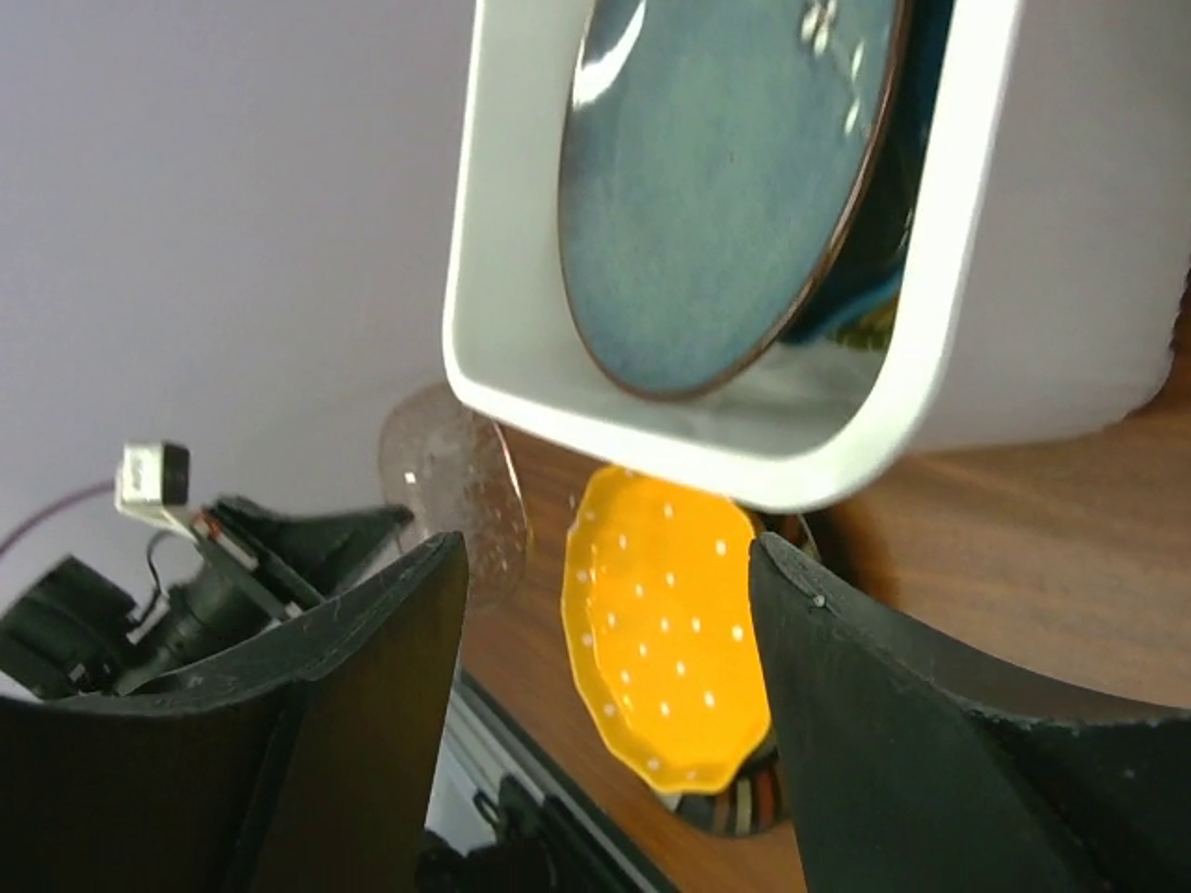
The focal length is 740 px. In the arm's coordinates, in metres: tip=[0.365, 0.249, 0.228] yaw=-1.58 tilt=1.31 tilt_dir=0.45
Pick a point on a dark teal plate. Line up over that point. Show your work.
Dark teal plate: at (726, 119)
Spot straight below the gripper: (1121, 561)
Gap right in the picture ~ -0.054 m
Gap up in the picture ~ 0.159 m
Picture right, in the arm's axes = (cos(yaw), sin(yaw)) = (cos(-1.58), sin(-1.58)) = (-0.009, -1.000)
Picture up, in the arm's axes = (-sin(yaw), cos(yaw)) = (1.000, -0.009)
Move = gap right * picture right + gap up * picture up = -0.054 * (-0.009, -1.000) + 0.159 * (1.000, -0.009) = (0.159, 0.053) m
New position = tip + move = (0.365, 0.249) + (0.159, 0.053) = (0.524, 0.302) m
Length of the move = sqrt(0.159**2 + 0.053**2) = 0.168 m
Lined up before moving (within 0.02 m)? 0.168 >= 0.02, so no
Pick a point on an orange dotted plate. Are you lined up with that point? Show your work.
Orange dotted plate: at (655, 585)
Spot straight below the gripper: (1121, 561)
Gap right in the picture ~ -0.243 m
Gap up in the picture ~ -0.007 m
Picture right, in the arm's axes = (cos(yaw), sin(yaw)) = (cos(-1.58), sin(-1.58)) = (-0.009, -1.000)
Picture up, in the arm's axes = (-sin(yaw), cos(yaw)) = (1.000, -0.009)
Move = gap right * picture right + gap up * picture up = -0.243 * (-0.009, -1.000) + (-0.007) * (1.000, -0.009) = (-0.005, 0.243) m
New position = tip + move = (0.365, 0.249) + (-0.005, 0.243) = (0.360, 0.492) m
Length of the move = sqrt((-0.005)**2 + 0.243**2) = 0.243 m
Lined up (within 0.02 m)? 0.243 >= 0.02, so no
